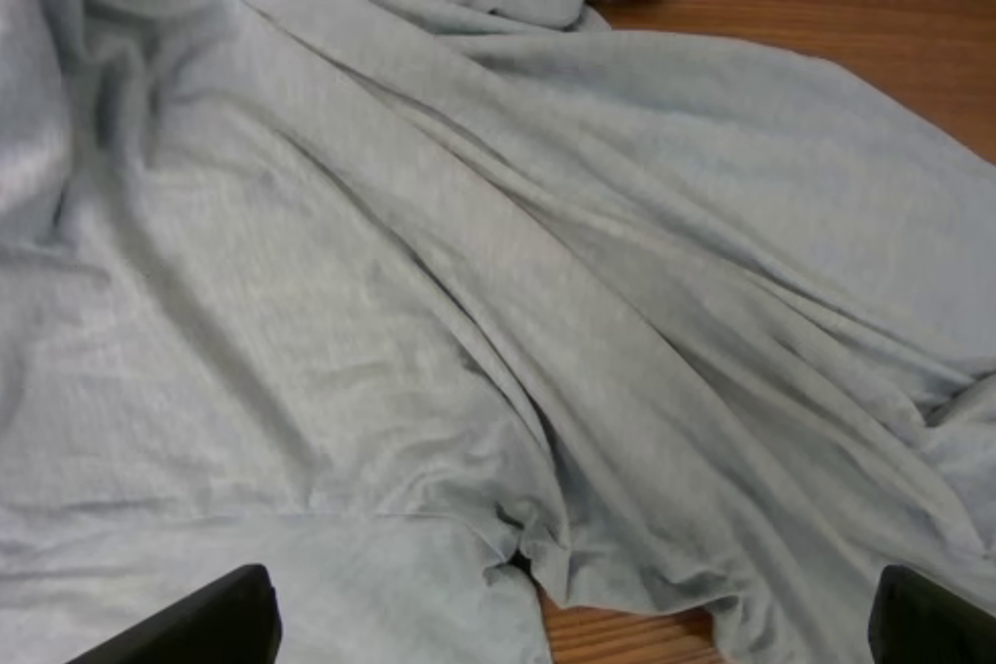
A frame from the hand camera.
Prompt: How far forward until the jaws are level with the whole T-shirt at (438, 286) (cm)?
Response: About 19cm.

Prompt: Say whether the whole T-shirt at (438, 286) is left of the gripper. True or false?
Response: True.

